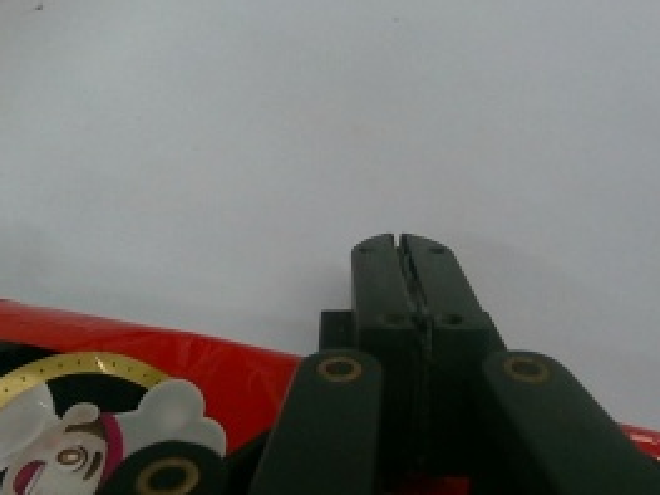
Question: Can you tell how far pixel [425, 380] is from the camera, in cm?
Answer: Its depth is about 7.5 cm.

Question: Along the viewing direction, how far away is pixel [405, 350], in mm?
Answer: The camera is 75 mm from pixel [405, 350].

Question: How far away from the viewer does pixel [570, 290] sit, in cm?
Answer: 12.5 cm or so.

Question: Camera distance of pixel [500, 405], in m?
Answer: The depth is 0.063 m.

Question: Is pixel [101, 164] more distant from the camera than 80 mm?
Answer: Yes

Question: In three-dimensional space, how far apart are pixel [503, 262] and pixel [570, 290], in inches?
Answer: Straight line: 0.7 in.

